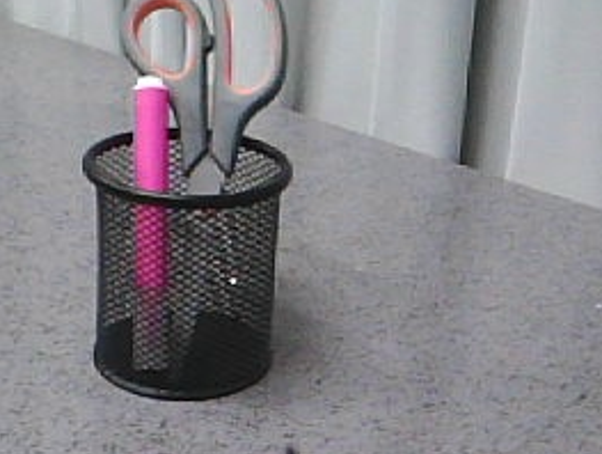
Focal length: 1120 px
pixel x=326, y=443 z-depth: 18.7 in.
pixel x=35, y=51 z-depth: 38.0 in.
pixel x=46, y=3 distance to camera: 41.2 in.
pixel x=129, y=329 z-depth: 19.5 in.
